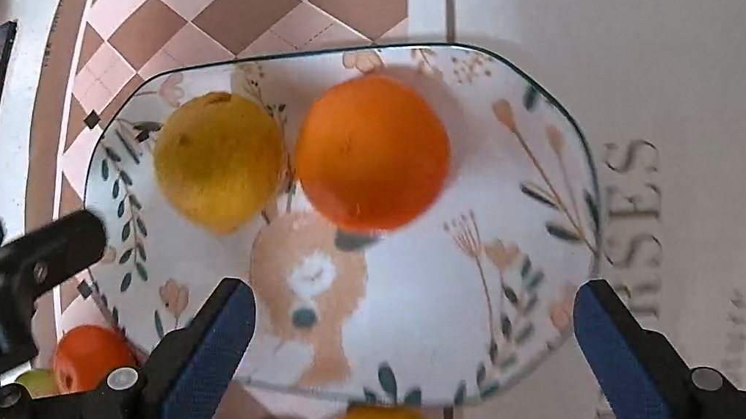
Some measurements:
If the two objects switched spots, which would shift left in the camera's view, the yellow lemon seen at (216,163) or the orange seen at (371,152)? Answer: the orange
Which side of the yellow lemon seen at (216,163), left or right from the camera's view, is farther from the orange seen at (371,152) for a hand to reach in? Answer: left
